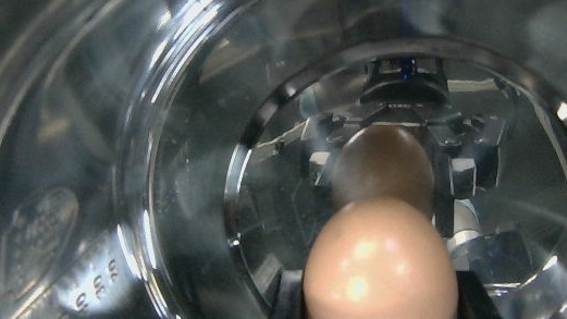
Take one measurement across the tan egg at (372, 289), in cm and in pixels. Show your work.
Real span ≈ 4.1 cm
Edge pixels: (304, 289), (457, 289)
Span in pixels = 457 − 304 = 153 px
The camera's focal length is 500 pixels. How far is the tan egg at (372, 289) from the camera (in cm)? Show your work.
Distance = focal length × real span / span in pixels = 500 × 4.1 / 153 = 13.4 cm
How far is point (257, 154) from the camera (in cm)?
19.1
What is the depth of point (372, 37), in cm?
17.2
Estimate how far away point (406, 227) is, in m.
0.136
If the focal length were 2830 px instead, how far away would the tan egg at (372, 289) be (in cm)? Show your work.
Distance = focal length × real span / span in pixels = 2830 × 4.1 / 153 = 75.8 cm
